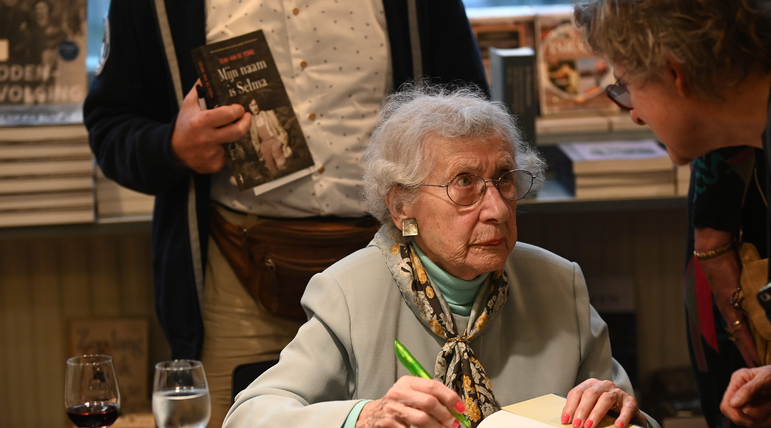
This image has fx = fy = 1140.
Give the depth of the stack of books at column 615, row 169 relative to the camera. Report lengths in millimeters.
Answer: 2094 millimeters.
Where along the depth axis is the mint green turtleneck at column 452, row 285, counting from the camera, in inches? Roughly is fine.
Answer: It's about 57 inches away.
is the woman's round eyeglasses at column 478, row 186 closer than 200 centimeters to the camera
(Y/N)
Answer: Y
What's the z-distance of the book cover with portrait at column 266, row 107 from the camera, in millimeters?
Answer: Estimated at 1584 millimeters.
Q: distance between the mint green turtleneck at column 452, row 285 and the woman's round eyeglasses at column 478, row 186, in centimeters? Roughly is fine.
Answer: 13 centimeters
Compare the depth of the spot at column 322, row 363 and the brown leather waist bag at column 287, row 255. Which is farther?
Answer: The brown leather waist bag at column 287, row 255 is farther.
